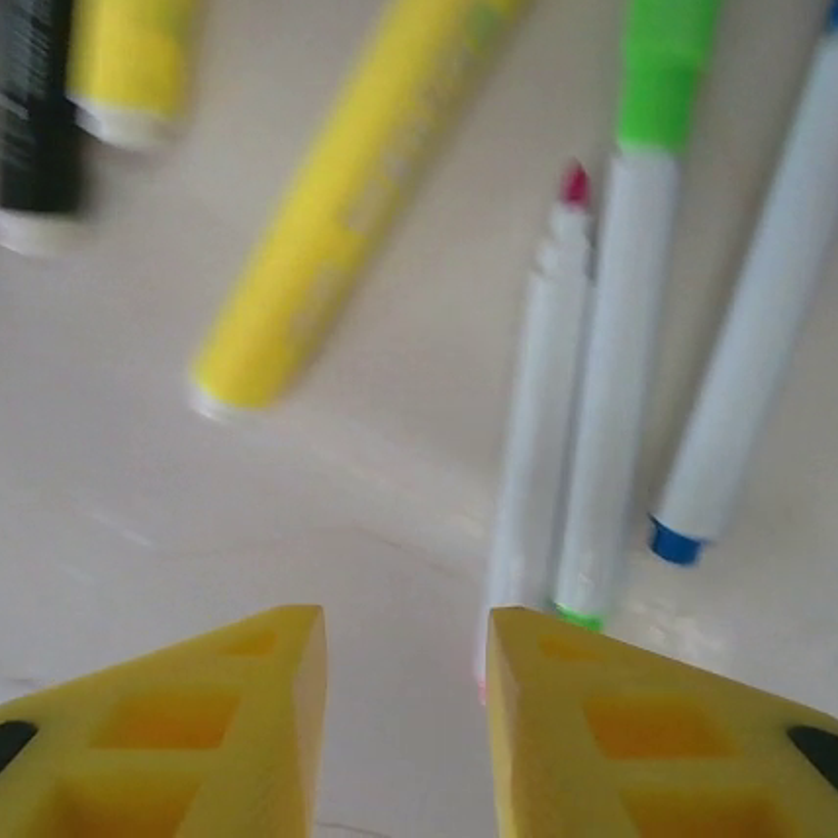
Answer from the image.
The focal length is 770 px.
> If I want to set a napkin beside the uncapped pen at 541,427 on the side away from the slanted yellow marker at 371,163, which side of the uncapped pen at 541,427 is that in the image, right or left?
right
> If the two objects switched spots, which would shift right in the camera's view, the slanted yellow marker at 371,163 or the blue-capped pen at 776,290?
the slanted yellow marker
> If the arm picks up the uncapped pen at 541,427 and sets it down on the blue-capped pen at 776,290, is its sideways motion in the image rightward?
yes
